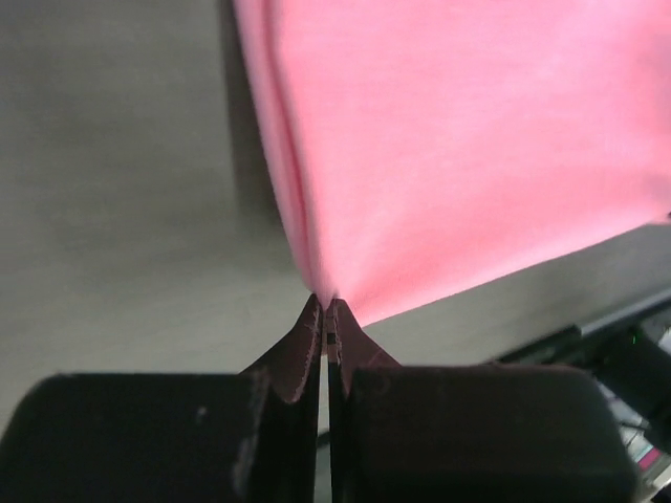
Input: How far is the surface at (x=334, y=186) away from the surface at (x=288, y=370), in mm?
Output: 79
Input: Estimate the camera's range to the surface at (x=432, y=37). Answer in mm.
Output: 133
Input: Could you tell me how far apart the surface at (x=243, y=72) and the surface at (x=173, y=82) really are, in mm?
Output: 20
